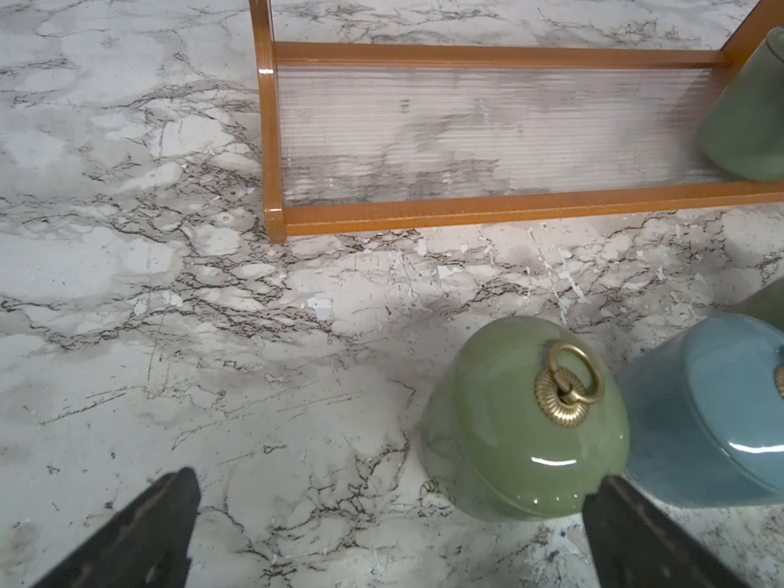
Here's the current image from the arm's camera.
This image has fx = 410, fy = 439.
In the left-right direction, the bottom tier is displaced from the claw by 1.7 cm to the right.
The pale blue canister sits 17.1 cm from the camera.
Straight-line range from the fingertips to the green jar at (524,429): 7.8 cm.
In this image, the pale blue canister sits on the gripper's right.
